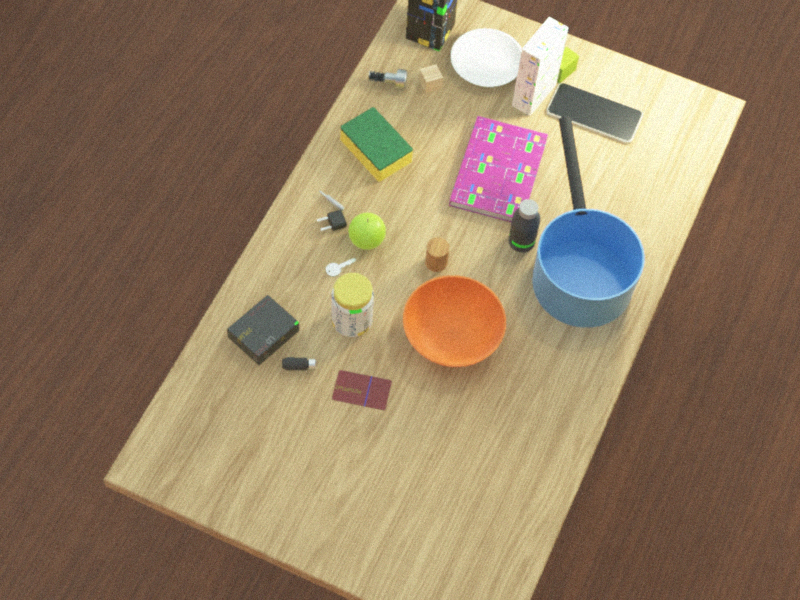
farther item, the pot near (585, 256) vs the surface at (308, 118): The surface at (308, 118).
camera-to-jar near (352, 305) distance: 7 feet.
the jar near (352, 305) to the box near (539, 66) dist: 2 feet.
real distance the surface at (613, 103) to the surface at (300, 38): 4 feet.
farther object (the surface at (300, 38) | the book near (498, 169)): The surface at (300, 38).
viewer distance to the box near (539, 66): 8 feet.
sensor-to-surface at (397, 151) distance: 8 feet.
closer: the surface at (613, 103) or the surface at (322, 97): The surface at (613, 103).
